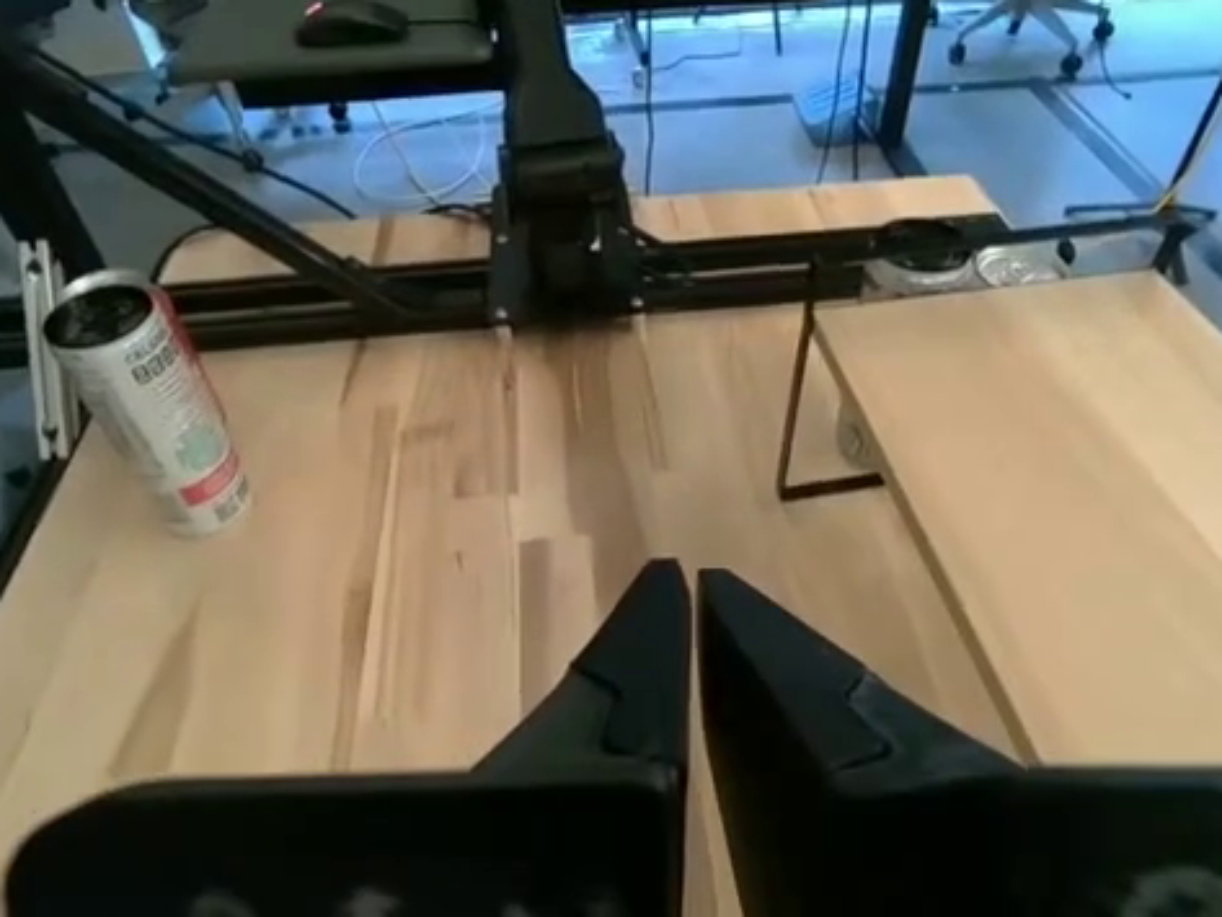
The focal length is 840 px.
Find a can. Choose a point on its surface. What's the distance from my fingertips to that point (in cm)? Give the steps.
Where the fingertips would meet: pixel (713, 595), depth ≈ 10.9 cm
Can: pixel (112, 331), depth ≈ 43.3 cm
Ahead = object depth − fingertip depth = 43.3 − 10.9 = 32.4 cm
Right of the fingertips ≈ -28.2 cm
Down from the fingertips ≈ -8.1 cm
Straight-line distance = √(ahead² + right² + down²) = √(32.4² + (-28.2)² + (-8.1)²) = 43.7 cm
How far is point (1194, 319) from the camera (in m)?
0.429
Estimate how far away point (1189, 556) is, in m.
0.325
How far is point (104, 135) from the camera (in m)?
0.549
